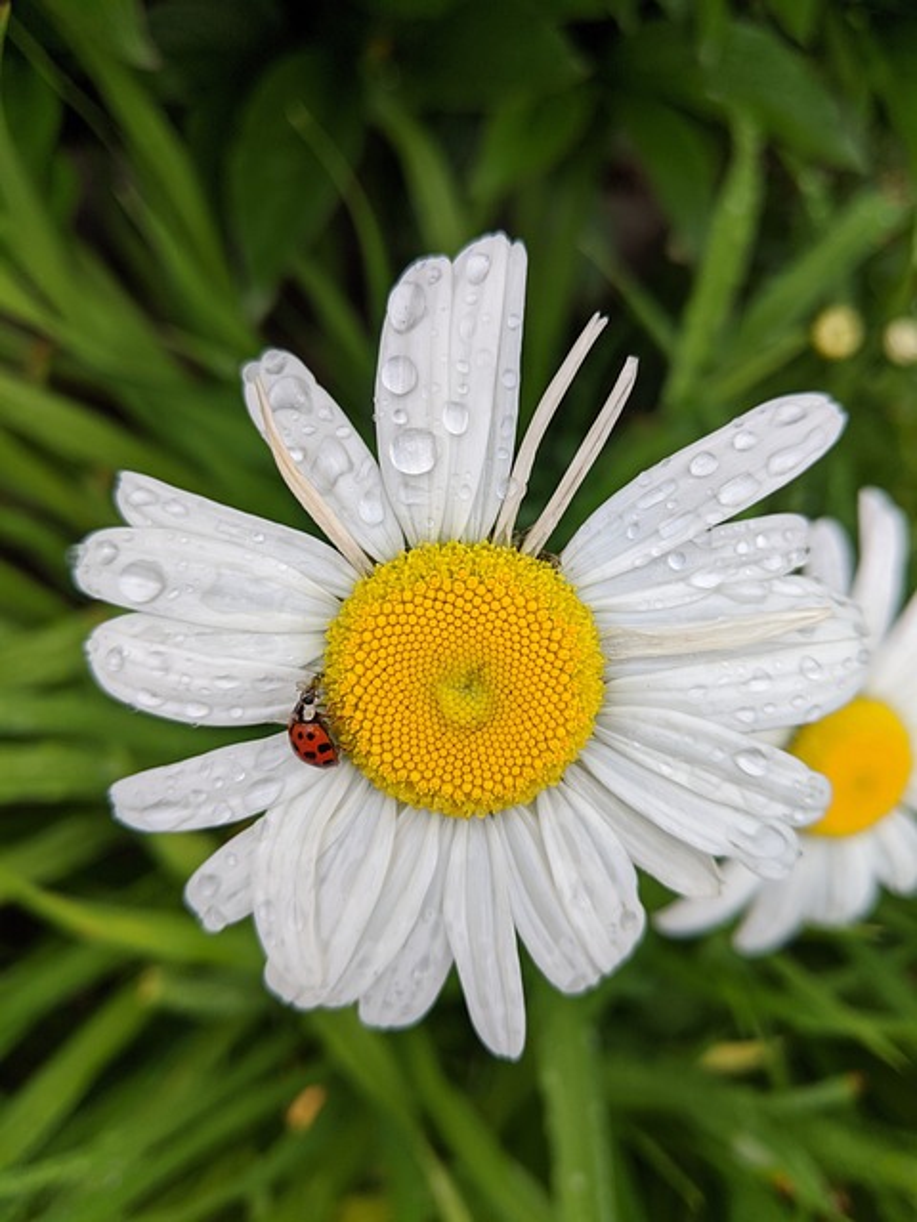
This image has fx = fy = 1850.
Input: Is the yellow disc floret at [463, 676]'s width bigger than 4.5 centimeters? Answer yes or no.
Output: no
Input: Is the white daisy flower at [472, 671]'s width bigger than 3 centimeters? Answer yes or no.
Output: yes
Input: What's the 3D distance the white petal at [451, 390] to the white daisy flower at [472, 671] in cm?
Output: 2.0
Input: What is the longest measurement of the white petal at [451, 390] in cm?
Output: 2.1
